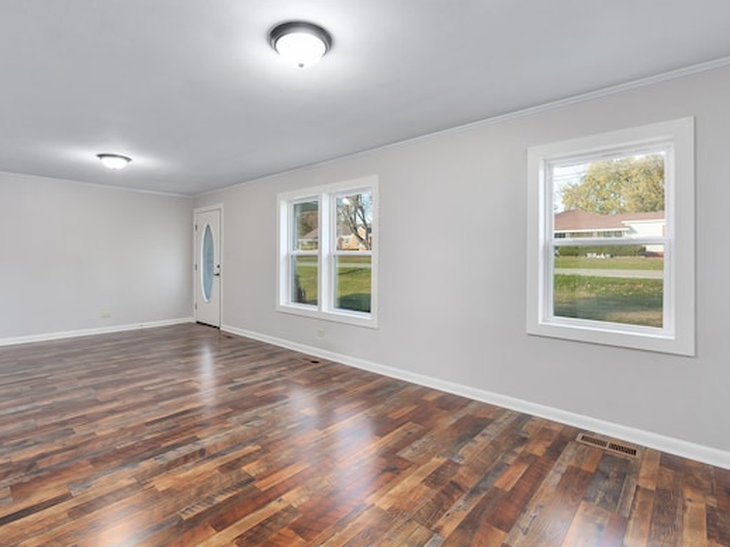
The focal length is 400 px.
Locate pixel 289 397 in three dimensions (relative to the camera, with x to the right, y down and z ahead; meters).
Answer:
(-0.69, 1.11, 3.55)

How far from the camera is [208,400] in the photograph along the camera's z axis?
11.2ft

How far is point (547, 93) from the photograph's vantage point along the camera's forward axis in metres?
3.01

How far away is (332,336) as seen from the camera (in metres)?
4.89

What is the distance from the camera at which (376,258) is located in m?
4.39

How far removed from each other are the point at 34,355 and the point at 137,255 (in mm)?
2283

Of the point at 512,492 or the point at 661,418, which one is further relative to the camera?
the point at 661,418

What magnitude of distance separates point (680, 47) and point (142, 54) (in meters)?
3.14

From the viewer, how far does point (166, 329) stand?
659cm

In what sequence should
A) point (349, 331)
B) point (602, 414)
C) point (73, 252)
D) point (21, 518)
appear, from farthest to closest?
point (73, 252), point (349, 331), point (602, 414), point (21, 518)

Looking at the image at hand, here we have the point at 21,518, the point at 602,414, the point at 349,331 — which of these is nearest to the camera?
the point at 21,518

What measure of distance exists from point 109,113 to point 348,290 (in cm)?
307

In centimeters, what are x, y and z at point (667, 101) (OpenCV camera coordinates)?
(199, -114, 277)

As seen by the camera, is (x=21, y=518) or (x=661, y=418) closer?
(x=21, y=518)

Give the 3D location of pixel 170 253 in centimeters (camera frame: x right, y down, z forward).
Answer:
(-356, -36, 700)

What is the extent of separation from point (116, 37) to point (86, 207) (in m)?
4.88

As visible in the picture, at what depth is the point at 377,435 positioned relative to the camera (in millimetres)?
2851

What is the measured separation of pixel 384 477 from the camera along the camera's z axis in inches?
91.2

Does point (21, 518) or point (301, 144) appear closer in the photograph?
point (21, 518)

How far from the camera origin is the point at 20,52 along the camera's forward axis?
2179mm

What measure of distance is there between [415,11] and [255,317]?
192 inches

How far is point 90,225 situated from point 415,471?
616 centimetres

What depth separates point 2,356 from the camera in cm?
461
